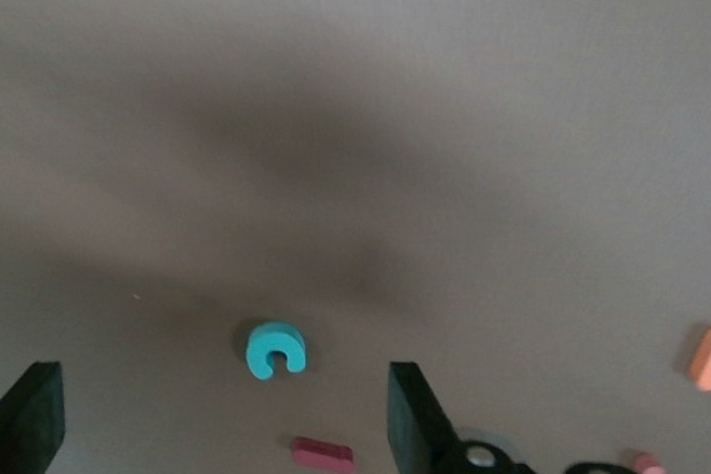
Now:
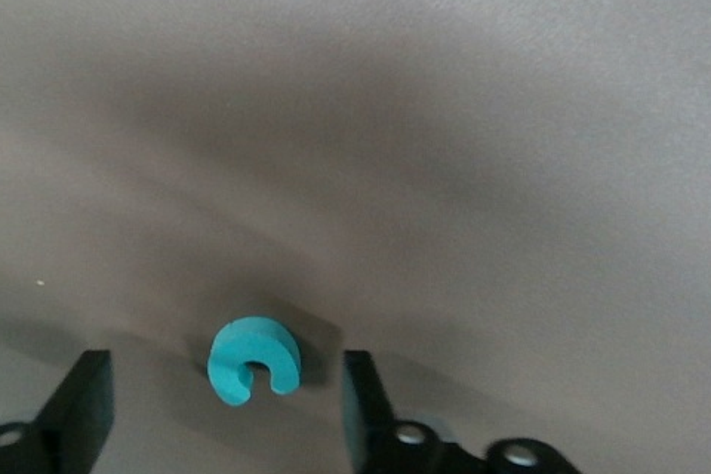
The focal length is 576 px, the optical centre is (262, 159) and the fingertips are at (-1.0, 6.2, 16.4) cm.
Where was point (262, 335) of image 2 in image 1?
[281, 333]
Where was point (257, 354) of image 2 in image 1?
[278, 346]
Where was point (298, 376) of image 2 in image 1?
[305, 360]
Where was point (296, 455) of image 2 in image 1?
[300, 413]
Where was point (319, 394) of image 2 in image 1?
[317, 372]
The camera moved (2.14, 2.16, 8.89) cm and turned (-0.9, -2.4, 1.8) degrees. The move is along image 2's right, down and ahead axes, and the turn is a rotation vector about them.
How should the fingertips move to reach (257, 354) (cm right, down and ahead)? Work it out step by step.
In image 1: (278, 346)
Lens distortion: small
Corrected for the turn = (278, 346) rotated by (0.9, 2.4, -1.8) degrees = (308, 335)
Disparity in x = 308 - 257 = 51 px
Pixels from centre = 308 - 262 = 46 px
Depth = (focal length × move right - pixels from centre × move ahead) / disparity = (576 × 2.14 - 46 × 8.89) / 51 = (1232.64 - 408.94) / 51 = 823.7 / 51 = 16.2 cm
Right of the camera = (x - centre x) × depth / focal length = (257 - 262) × 16.2 / 576 = -0.1 cm
Down from the camera = (y - centre y) × depth / focal length = (354 - 159) × 16.2 / 576 = 5.5 cm
From the fingertips = (right, down, depth) - fingertips = (-0.1, 5.5, 16.2) - (-1.0, 6.2, 16.4) = (0.9, -0.7, -0.2) cm
Between the fingers? yes
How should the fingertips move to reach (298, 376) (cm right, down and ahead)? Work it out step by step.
In image 1: (305, 360)
Lens distortion: small
Corrected for the turn = (305, 360) rotated by (0.9, 2.4, -1.8) degrees = (335, 349)
Disparity in x = 335 - 298 = 37 px
Pixels from centre = 335 - 262 = 73 px
Depth = (focal length × move right - pixels from centre × move ahead) / disparity = (576 × 2.14 - 73 × 8.89) / 37 = (1232.64 - 648.97) / 37 = 583.67 / 37 = 15.8 cm
Right of the camera = (x - centre x) × depth / focal length = (298 - 262) × 15.8 / 576 = 1.0 cm
Down from the camera = (y - centre y) × depth / focal length = (376 - 159) × 15.8 / 576 = 6.0 cm
From the fingertips = (right, down, depth) - fingertips = (1.0, 6.0, 15.8) - (-1.0, 6.2, 16.4) = (2.0, -0.2, -0.6) cm
Between the fingers? maybe
